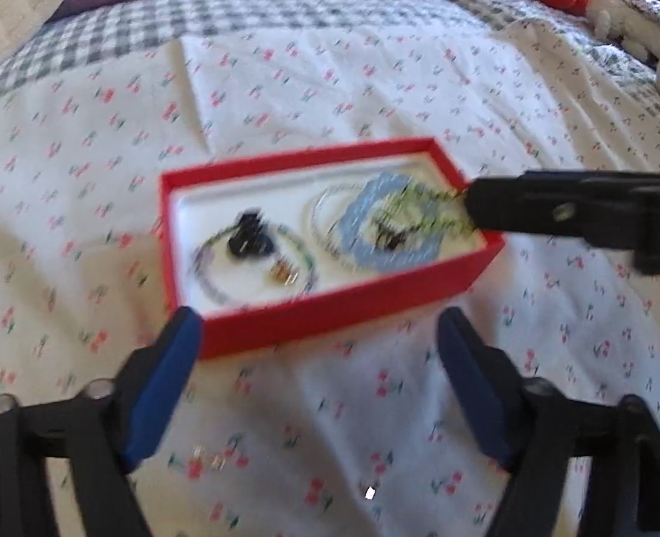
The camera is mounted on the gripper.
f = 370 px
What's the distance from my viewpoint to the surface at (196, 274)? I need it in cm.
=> Approx. 17.4 centimeters
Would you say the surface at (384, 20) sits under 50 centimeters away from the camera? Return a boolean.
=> True
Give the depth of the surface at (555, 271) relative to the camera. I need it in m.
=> Approx. 0.249 meters
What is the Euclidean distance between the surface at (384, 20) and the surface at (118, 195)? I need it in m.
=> Approx. 0.359 meters
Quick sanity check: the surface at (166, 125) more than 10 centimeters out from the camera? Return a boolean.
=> True
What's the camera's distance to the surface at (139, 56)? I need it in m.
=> Approx. 0.264 meters
